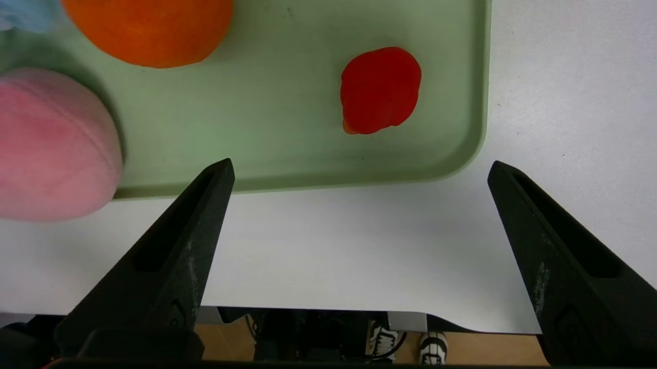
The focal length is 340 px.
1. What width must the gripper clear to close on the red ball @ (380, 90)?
4 cm.
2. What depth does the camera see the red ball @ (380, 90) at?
18 cm.
